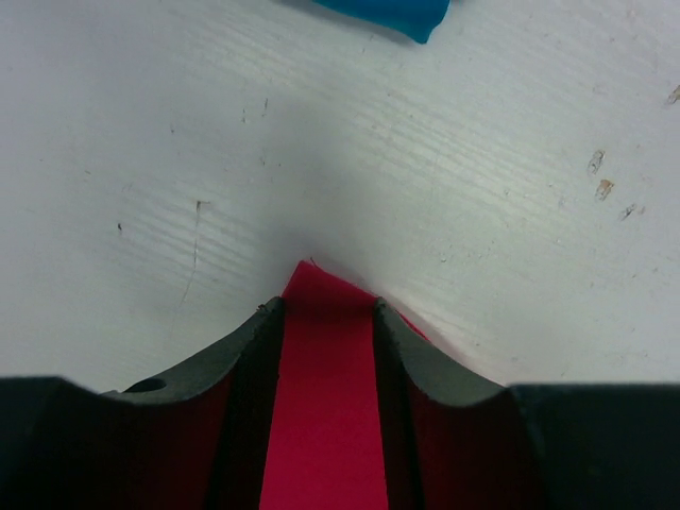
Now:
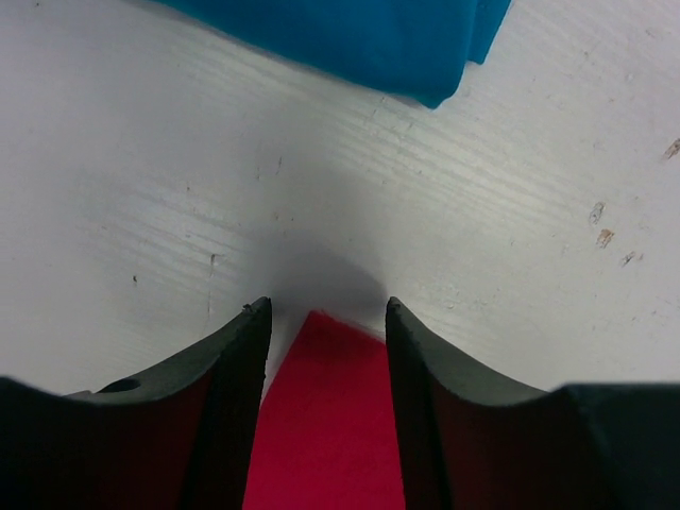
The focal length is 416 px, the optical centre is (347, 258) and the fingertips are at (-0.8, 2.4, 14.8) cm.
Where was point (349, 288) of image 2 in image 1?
[338, 236]
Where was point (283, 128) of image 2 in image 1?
[268, 67]
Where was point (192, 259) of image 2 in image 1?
[178, 207]
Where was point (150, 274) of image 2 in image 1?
[135, 222]
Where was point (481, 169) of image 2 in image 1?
[475, 113]
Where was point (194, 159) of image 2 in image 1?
[179, 101]
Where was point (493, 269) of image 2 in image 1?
[488, 220]
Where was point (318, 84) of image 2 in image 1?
[304, 19]
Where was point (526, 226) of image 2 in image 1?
[522, 175]
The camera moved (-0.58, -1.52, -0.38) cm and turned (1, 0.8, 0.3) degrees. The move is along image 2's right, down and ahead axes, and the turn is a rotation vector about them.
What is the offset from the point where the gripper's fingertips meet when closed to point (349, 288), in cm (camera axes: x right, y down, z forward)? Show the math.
Same point in image 1: (338, 236)
Lens distortion: small
Corrected for the turn = (338, 236) rotated by (-1, -0.8, -0.3) degrees = (332, 243)
Shift in y = 243 - 288 = -45 px
Pixels from centre = 243 - 258 = -15 px
Depth = (focal length * move down - pixels from centre * move ahead) / shift = (416 * (-1.52) - (-15) * (-0.38)) / (-45) = (-632.32 - 5.7) / (-45) = -638.02 / (-45) = 14.2 cm
Right of the camera = (x - centre x) * depth / focal length = (349 - 347) * 14.2 / 416 = 0.1 cm
Down from the camera = (y - centre y) * depth / focal length = (288 - 258) * 14.2 / 416 = 1.0 cm
Offset = (right, down, depth) - fingertips = (0.1, 1.0, 14.2) - (-0.8, 2.4, 14.8) = (0.9, -1.4, -0.6) cm
Is that point where the fingertips would close? maybe
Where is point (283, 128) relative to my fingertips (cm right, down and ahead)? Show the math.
Same point in image 1: (268, 67)
Lens distortion: small
Corrected for the turn = (268, 67) rotated by (-1, -0.8, -0.3) degrees = (262, 76)
Shift in y = 76 - 128 = -52 px
Pixels from centre = 76 - 258 = -182 px
Depth = (focal length * move down - pixels from centre * move ahead) / shift = (416 * (-1.52) - (-182) * (-0.38)) / (-52) = (-632.32 - 69.16) / (-52) = -701.48 / (-52) = 13.5 cm
Right of the camera = (x - centre x) * depth / focal length = (283 - 347) * 13.5 / 416 = -2.1 cm
Down from the camera = (y - centre y) * depth / focal length = (128 - 258) * 13.5 / 416 = -4.2 cm
Offset = (right, down, depth) - fingertips = (-2.1, -4.2, 13.5) - (-0.8, 2.4, 14.8) = (-1.3, -6.6, -1.3) cm
Is that point where the fingertips would close? no
